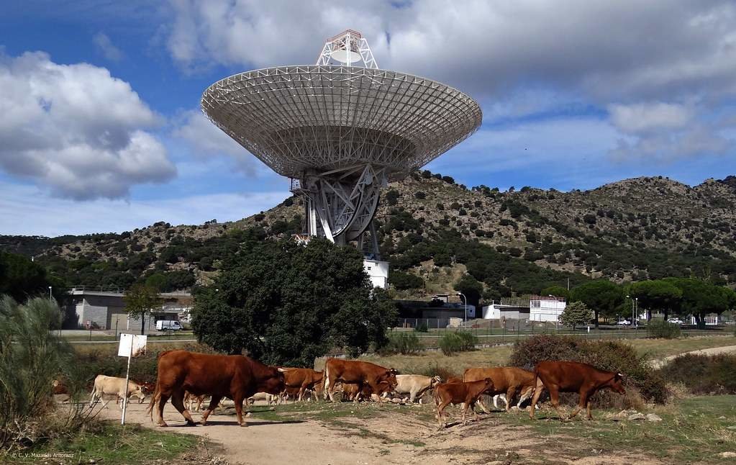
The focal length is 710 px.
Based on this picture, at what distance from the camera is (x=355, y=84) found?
53.8 metres

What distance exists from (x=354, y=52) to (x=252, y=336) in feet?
115

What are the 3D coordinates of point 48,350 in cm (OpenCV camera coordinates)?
(-569, 210, 1259)

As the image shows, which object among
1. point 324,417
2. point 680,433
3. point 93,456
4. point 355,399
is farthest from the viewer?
point 355,399

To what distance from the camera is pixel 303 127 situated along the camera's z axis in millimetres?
59406

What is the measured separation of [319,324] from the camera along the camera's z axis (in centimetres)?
4091

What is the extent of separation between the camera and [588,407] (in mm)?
15867

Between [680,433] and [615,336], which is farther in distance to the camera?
[615,336]

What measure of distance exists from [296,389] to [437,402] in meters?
6.29

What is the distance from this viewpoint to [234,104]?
56312mm

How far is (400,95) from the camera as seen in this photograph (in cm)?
5469

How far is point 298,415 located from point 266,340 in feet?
74.3

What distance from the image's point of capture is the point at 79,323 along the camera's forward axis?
2940 inches

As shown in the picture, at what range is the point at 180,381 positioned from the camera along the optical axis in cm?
1456

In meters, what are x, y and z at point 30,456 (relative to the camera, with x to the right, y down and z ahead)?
(-5.09, 3.37, 10.66)

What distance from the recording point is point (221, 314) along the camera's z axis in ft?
130

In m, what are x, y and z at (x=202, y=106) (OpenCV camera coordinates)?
(-13.89, -10.54, 59.25)

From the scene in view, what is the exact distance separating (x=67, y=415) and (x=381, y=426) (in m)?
6.84

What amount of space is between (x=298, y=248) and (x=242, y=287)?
9.56 m

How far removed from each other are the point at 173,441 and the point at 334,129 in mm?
49019

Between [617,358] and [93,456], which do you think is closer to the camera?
[93,456]

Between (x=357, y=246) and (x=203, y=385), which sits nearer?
(x=203, y=385)

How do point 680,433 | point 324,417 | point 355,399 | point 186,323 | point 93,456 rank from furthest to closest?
point 186,323 → point 355,399 → point 324,417 → point 680,433 → point 93,456
